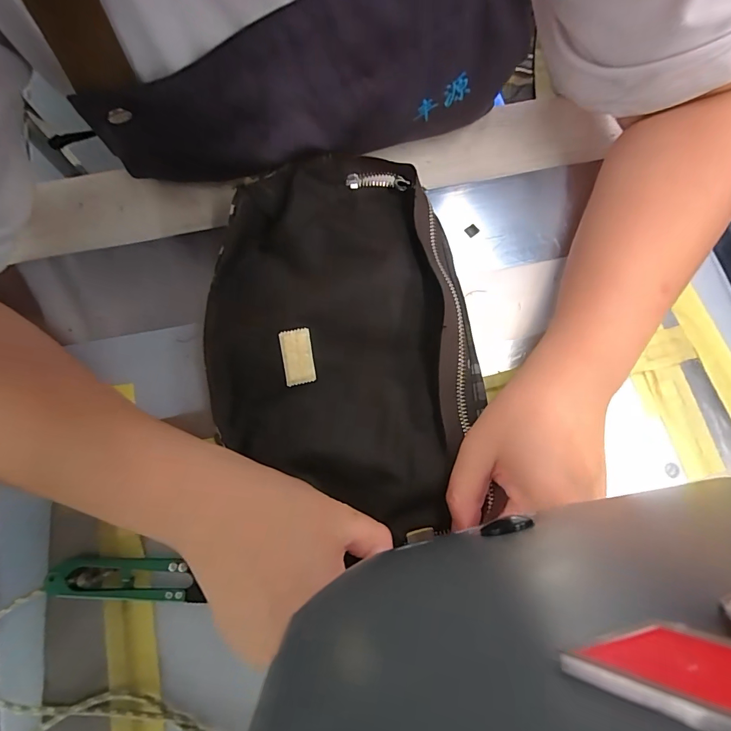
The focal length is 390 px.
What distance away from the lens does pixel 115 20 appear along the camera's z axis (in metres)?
0.19

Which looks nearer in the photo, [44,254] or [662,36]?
[662,36]

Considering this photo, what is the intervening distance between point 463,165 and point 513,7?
0.10 metres

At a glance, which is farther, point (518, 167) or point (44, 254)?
point (518, 167)

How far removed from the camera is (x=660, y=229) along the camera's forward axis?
22.6cm

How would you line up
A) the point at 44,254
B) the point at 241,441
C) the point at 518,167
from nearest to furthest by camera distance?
1. the point at 241,441
2. the point at 44,254
3. the point at 518,167

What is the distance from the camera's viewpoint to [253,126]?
9.35 inches

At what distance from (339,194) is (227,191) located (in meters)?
0.09

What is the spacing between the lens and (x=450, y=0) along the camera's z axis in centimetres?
20.3

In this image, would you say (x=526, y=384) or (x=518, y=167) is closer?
(x=526, y=384)

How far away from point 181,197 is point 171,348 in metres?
0.12

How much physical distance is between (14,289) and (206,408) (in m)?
0.15

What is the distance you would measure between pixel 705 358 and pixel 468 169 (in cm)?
21.3

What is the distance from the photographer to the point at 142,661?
0.21 meters

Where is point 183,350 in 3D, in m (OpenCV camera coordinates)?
(-0.116, -0.010, 0.250)

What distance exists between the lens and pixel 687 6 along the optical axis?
0.675 ft

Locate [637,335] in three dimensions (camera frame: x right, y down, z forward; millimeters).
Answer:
(150, -16, 218)

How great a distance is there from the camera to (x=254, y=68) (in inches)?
8.65

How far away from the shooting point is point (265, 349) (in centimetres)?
23.5

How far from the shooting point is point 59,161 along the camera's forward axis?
394mm

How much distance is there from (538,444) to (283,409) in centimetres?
14.1

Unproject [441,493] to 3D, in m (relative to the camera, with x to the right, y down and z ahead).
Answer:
(0.044, 0.075, 0.229)

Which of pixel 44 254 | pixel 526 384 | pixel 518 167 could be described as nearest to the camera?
pixel 526 384
